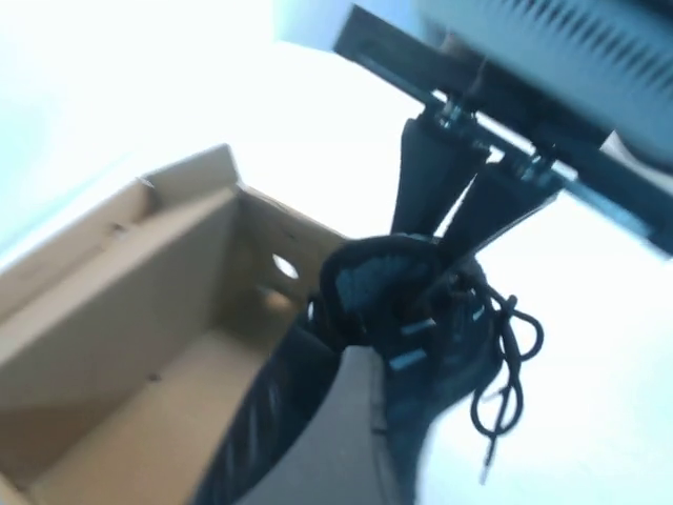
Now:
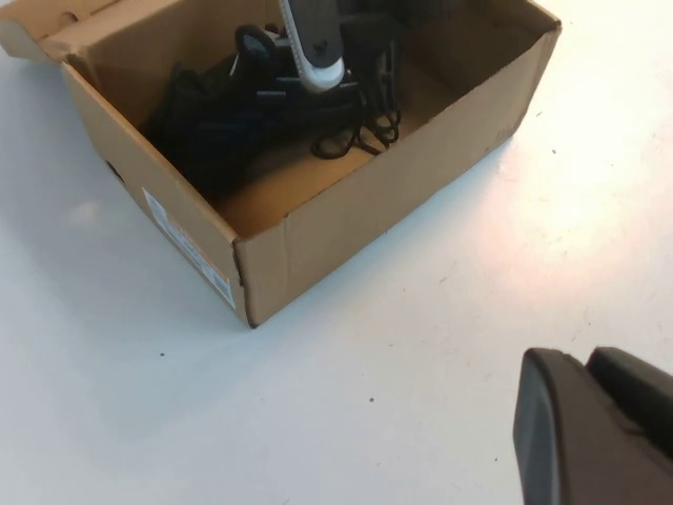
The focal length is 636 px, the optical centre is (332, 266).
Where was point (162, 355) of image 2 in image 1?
out of view
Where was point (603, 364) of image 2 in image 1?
on the gripper
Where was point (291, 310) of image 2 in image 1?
out of view
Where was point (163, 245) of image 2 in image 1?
out of view
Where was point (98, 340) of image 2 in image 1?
out of view
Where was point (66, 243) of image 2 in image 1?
out of view
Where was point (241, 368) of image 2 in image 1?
out of view
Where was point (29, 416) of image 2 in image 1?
out of view
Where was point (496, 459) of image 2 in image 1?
out of view
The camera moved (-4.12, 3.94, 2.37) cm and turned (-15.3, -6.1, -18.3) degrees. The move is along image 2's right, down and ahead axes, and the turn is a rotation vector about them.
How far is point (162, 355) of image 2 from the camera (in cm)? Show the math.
Match in image 1: out of view, so can't triangulate
Estimated depth ≈ 48.5 cm
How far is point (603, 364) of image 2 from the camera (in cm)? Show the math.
Match in image 1: it moves with the camera, so can't triangulate
Estimated depth ≈ 10.3 cm
